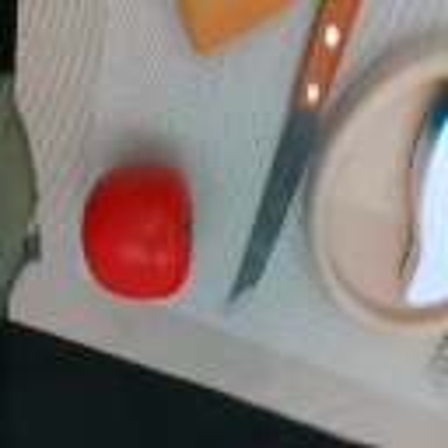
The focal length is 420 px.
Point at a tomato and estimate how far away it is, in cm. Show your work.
Pixel: (134, 232)
Edge pixels: (82, 232), (190, 232)
Apparent span = 190 - 82 = 108 px
True span ≈ 5.6 cm
Distance = focal length * true span / apparent span = 420 * 5.6 / 108 = 21.8 cm
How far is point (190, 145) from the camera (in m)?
0.243
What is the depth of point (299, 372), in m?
0.316
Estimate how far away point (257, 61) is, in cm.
22.7
